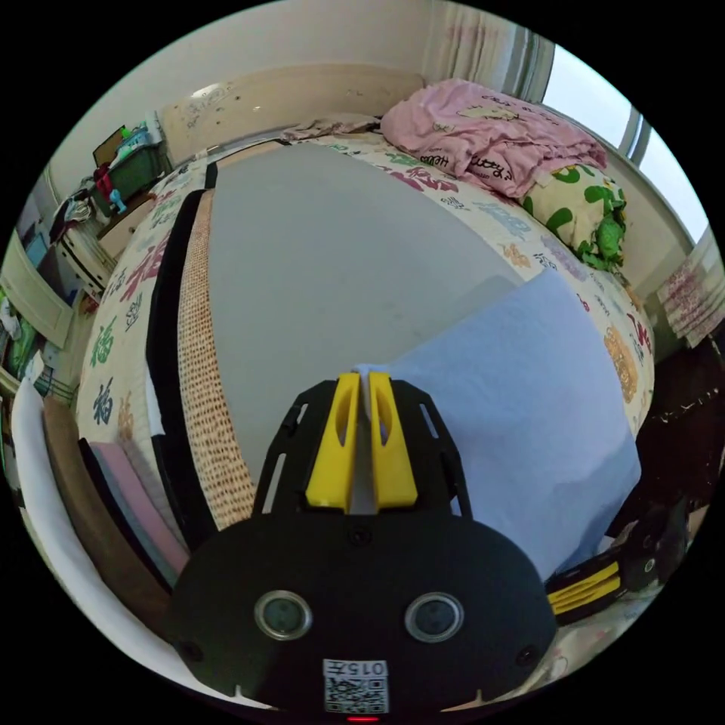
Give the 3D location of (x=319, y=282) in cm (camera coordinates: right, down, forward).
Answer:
(-6.0, -11.8, 26.7)

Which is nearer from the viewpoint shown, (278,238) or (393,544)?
(393,544)

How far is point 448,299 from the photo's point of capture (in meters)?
0.263

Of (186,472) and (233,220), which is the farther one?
(233,220)

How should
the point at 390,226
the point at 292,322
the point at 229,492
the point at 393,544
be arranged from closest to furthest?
the point at 393,544, the point at 229,492, the point at 292,322, the point at 390,226

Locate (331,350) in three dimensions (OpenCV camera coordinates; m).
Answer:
(-0.036, -0.021, 0.229)

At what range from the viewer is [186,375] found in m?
0.215

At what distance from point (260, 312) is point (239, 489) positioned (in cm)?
20.9

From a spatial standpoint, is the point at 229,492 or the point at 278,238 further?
the point at 278,238

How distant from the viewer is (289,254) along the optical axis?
0.949 feet

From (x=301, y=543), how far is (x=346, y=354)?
0.195m

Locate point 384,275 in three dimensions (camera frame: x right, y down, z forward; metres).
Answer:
(0.027, -0.131, 0.276)

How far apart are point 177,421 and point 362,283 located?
0.967 feet

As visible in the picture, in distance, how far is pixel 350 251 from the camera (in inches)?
11.55

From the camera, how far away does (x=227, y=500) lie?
168 millimetres

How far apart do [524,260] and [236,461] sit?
606 mm

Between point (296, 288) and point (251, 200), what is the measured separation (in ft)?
1.293

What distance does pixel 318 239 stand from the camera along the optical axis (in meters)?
0.305

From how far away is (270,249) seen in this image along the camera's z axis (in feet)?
0.970

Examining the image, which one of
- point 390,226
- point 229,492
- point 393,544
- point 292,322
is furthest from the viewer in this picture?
point 390,226

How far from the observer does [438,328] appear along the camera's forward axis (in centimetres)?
24.5

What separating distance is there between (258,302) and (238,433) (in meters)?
0.168

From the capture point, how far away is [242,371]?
0.709 feet
